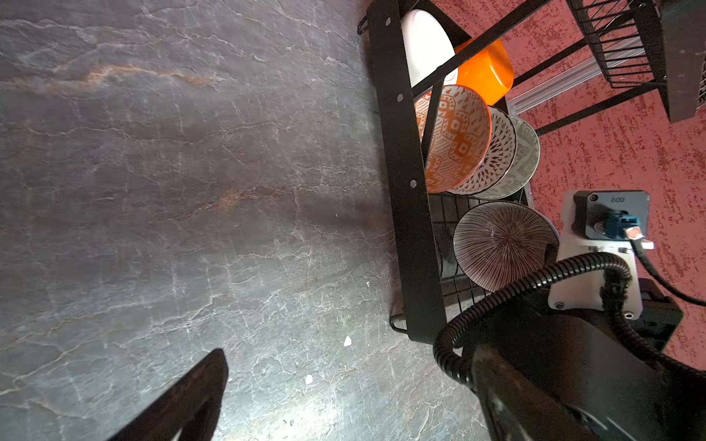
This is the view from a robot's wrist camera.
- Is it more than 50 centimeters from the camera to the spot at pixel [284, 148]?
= No.
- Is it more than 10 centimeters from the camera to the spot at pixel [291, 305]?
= Yes.
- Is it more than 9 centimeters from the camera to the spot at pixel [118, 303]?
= Yes.
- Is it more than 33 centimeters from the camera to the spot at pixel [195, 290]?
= No.
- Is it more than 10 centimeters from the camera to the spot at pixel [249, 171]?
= Yes.
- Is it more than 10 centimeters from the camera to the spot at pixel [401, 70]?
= Yes.
